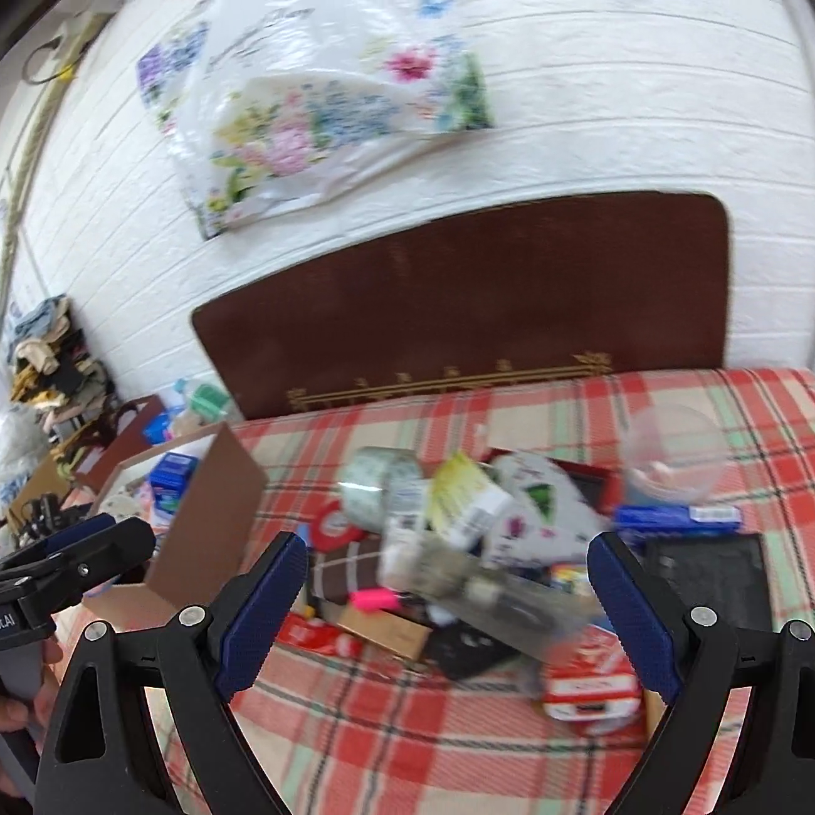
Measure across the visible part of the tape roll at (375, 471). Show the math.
True size ≈ 8.4 cm
Opposite edges: (349, 518), (399, 449)
Apparent size = sqrt((399 - 349)^2 + (518 - 449)^2) = 85 px
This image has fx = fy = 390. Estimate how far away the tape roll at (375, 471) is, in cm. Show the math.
Distance from the camera = focal length * true size / apparent size = 390 * 8.4 / 85 = 38.5 cm
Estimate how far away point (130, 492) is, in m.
0.438
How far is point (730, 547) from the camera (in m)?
0.226
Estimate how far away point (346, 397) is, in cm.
61.6
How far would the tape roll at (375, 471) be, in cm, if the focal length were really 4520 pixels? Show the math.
Distance from the camera = focal length * true size / apparent size = 4520 * 8.4 / 85 = 446.7 cm
